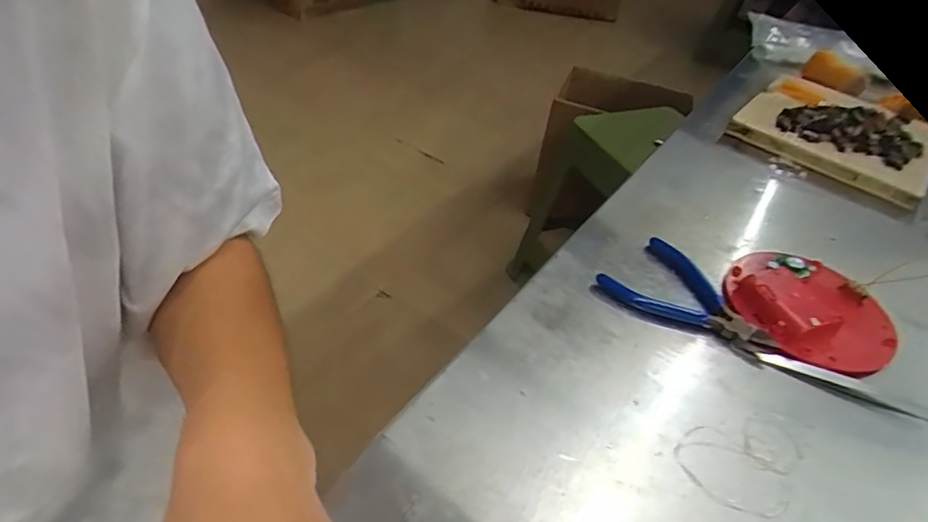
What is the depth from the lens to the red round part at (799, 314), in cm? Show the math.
Edges: (729, 266), (892, 359)
Real size across the line of sight ≈ 14.2 cm
Size in the image = √((892 − 729)² + (359 − 266)²) = 188 px
Focal length ≈ 570 px
Depth = focal length × real size / size in the image = 570 × 14.2 / 188 = 43.1 cm
